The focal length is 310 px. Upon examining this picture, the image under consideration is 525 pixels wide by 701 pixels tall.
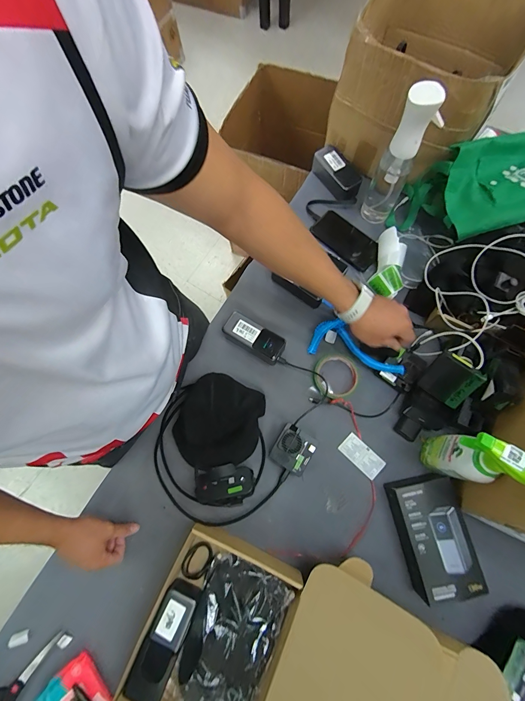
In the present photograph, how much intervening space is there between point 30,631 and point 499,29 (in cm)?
142.0

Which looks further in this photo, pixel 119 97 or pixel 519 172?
pixel 519 172

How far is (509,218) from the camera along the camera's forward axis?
1.918 feet

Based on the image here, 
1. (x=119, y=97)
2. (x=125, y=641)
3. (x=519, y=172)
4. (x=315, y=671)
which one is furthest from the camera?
(x=519, y=172)

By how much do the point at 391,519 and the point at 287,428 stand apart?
10.07 inches

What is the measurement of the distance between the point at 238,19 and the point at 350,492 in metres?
2.725

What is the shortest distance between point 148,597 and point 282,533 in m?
0.260

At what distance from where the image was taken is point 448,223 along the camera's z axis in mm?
629

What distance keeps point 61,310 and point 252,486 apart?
0.462 metres

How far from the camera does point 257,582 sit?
539 mm

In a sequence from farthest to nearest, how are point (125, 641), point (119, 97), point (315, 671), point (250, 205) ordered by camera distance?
point (125, 641), point (315, 671), point (250, 205), point (119, 97)

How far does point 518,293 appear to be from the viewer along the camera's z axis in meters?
0.600

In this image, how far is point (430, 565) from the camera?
50.8cm

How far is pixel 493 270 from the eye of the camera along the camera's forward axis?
1.984 ft

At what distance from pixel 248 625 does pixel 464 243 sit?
0.793 m

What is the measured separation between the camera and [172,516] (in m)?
0.594

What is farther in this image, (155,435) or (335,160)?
(335,160)

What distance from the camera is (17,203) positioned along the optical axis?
17.2cm

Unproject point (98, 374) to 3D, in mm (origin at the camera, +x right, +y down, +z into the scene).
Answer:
(-153, 22, 291)

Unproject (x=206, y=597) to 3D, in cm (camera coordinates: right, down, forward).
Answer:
(-9.7, 42.6, 53.8)

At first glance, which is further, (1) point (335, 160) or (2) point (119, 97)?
(1) point (335, 160)

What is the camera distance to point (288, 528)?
0.581 metres

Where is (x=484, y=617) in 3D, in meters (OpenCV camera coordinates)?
(0.376, 0.450, 0.527)
